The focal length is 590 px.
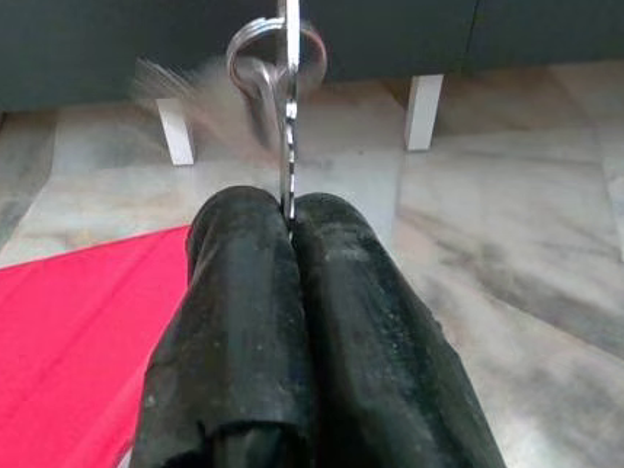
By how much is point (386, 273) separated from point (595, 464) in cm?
72.8

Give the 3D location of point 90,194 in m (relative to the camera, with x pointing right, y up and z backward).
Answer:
(-0.372, 0.067, -0.933)

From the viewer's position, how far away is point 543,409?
0.725 m

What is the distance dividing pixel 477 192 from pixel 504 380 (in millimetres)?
302

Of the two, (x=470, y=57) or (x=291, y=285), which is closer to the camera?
(x=291, y=285)

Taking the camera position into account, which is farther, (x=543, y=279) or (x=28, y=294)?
(x=543, y=279)

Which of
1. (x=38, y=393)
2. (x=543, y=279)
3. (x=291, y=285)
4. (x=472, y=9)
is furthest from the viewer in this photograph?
(x=543, y=279)

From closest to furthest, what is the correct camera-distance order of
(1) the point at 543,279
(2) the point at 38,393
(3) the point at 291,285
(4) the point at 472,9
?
(3) the point at 291,285 < (2) the point at 38,393 < (4) the point at 472,9 < (1) the point at 543,279

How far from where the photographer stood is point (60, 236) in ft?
2.866

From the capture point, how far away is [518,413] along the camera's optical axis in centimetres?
72.2

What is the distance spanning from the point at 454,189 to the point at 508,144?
14.3 cm

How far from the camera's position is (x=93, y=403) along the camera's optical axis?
250mm

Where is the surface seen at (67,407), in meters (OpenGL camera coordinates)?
(-0.107, -0.076, -0.248)

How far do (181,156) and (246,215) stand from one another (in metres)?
0.912

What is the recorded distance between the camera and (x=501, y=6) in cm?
70.1

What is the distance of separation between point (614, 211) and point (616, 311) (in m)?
0.176

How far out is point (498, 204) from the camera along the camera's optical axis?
91.4 cm

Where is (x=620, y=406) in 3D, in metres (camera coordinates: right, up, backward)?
(0.355, -0.198, -0.731)

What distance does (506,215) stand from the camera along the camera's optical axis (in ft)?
2.956

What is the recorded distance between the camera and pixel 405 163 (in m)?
0.965

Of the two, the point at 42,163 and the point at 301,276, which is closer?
the point at 301,276

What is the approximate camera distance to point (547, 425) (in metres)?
0.714

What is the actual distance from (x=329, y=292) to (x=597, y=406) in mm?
764
